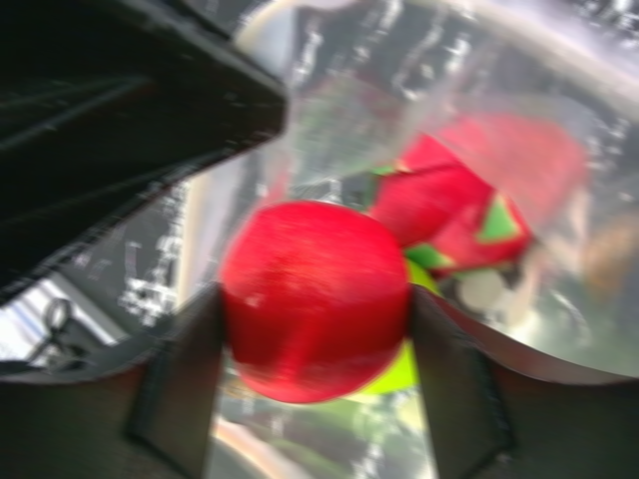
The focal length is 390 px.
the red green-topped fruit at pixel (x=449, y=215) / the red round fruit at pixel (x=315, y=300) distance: 11.6 cm
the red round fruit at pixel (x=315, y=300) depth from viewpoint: 11.9 cm
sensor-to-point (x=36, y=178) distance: 6.1 cm
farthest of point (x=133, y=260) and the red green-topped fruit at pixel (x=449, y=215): point (x=133, y=260)
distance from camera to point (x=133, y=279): 41.1 cm
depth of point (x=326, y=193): 33.3 cm
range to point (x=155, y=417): 7.8 cm
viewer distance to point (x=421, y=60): 31.1 cm
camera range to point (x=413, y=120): 31.0 cm
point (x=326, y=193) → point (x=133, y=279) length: 23.2 cm
